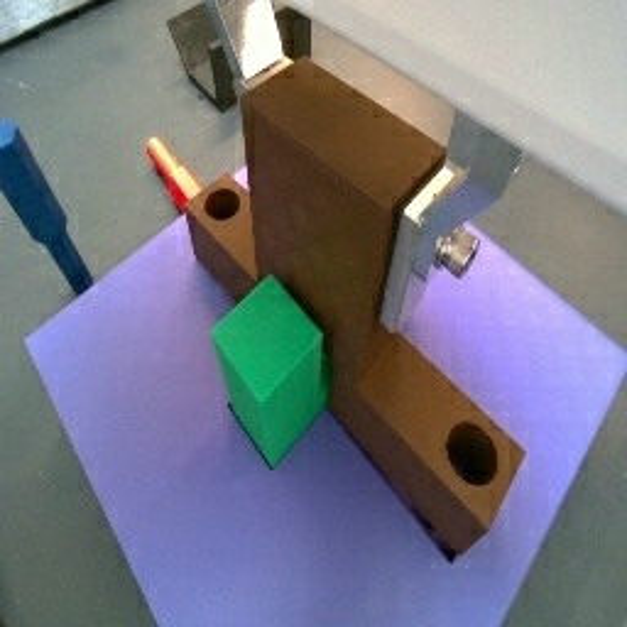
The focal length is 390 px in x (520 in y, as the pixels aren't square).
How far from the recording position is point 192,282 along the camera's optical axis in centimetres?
22.1

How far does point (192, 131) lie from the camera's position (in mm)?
363

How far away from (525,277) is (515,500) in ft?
0.329

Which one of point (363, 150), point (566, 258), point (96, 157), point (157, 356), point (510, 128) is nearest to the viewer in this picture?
point (510, 128)

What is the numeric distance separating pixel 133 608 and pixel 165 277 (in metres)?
0.134

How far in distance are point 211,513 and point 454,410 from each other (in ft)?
0.360

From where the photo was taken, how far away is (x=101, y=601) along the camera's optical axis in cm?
20.0

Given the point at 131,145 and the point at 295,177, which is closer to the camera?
the point at 295,177

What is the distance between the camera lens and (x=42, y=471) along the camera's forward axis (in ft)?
0.750

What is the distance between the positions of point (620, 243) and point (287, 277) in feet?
0.970

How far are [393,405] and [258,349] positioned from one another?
6.0 cm

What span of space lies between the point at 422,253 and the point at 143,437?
14.3cm

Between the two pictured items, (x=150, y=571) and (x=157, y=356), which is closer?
(x=150, y=571)

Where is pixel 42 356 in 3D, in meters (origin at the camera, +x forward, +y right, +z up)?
(0.200, -0.139, -0.016)

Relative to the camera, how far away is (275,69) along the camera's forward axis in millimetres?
145

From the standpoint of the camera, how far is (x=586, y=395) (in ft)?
0.630

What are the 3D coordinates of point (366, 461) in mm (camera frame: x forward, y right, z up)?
(178, 28, -51)

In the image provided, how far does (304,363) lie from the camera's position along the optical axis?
144mm

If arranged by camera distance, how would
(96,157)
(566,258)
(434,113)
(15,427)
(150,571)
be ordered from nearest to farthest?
1. (150,571)
2. (15,427)
3. (566,258)
4. (96,157)
5. (434,113)

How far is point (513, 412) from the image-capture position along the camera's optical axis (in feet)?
0.618

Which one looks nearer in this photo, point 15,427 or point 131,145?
point 15,427

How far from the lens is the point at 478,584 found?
15.7cm

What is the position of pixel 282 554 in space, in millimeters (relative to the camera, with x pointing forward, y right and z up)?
(161, -10, -76)
